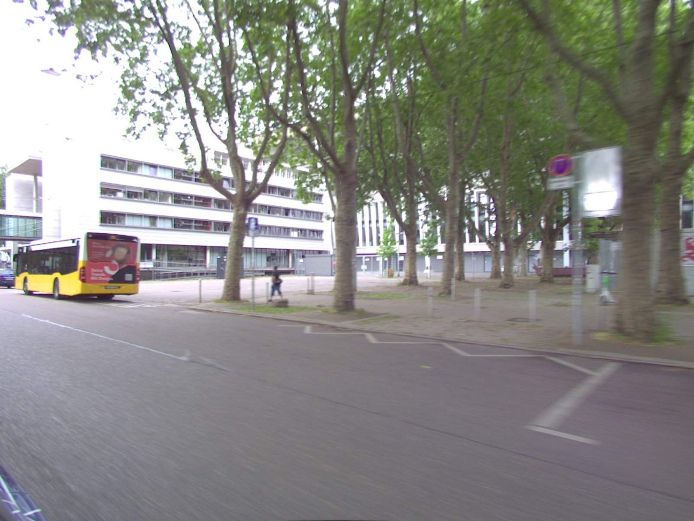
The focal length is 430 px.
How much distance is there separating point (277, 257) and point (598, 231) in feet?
145

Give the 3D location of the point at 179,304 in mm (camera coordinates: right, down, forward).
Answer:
(-7743, 1982, 19860)

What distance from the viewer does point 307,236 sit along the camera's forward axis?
71.0 m

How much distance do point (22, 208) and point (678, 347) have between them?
72.3 meters

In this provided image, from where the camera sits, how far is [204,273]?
5298 cm

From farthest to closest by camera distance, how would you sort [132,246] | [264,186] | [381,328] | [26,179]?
[26,179] > [132,246] > [264,186] > [381,328]

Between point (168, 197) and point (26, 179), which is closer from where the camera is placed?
point (168, 197)

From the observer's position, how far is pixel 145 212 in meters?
49.1

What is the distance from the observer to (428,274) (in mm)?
44329

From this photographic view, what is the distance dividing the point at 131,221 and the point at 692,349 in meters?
50.9

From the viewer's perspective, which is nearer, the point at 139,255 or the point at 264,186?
the point at 264,186

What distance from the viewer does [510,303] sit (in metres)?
16.8

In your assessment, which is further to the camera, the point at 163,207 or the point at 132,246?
the point at 163,207

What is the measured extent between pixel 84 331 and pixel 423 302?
12.5m

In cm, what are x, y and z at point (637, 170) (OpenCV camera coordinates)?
(550, -165, 829)

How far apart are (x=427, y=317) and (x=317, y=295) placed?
11.0 m

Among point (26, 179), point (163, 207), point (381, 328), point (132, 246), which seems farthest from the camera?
point (26, 179)

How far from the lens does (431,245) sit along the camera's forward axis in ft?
145

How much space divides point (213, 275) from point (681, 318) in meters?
50.9

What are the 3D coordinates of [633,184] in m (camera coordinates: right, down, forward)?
(5.46, -1.40, 8.34)

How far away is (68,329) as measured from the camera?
1057cm

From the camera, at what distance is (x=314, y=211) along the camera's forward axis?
70035mm

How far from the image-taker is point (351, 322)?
12.5m
